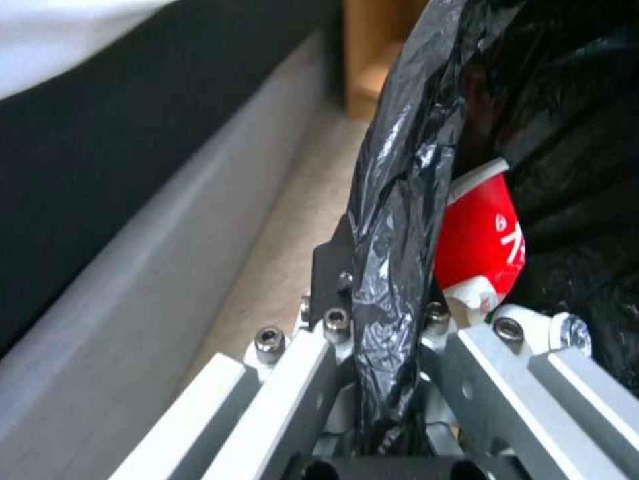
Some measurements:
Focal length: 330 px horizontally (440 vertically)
<question>For the log: distance between point (1, 175) and point (35, 63)? (in centimetres)</question>
<answer>6.7 cm</answer>
<question>Figure out the depth difference between point (426, 62) and the closer point (287, 371)
(in centimetres)</question>
<answer>2.7 cm</answer>
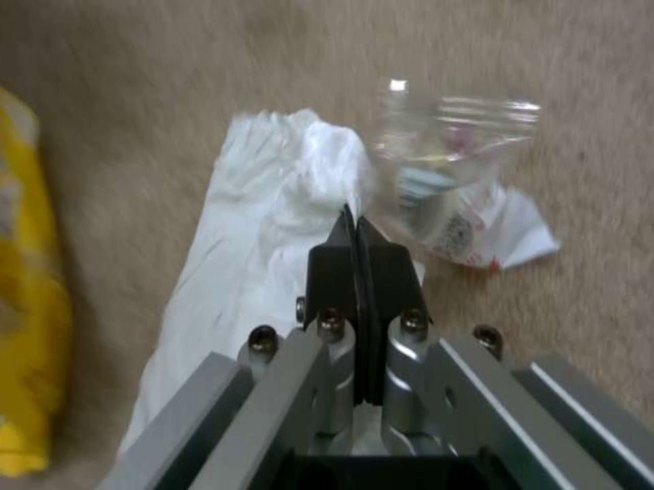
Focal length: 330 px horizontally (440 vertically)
<question>For the log: distance between point (281, 94) and point (285, 56)? (in centimetres)</question>
<answer>2.8 cm</answer>
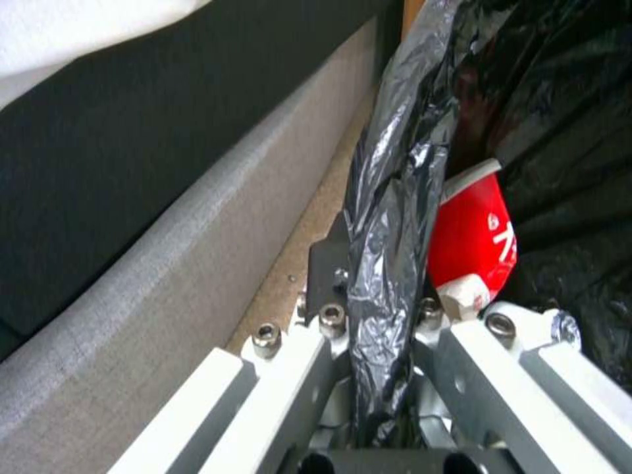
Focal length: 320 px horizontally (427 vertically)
<question>For the log: distance between point (120, 96) and point (230, 82)? (in centimetres)</question>
<answer>11.3 cm</answer>
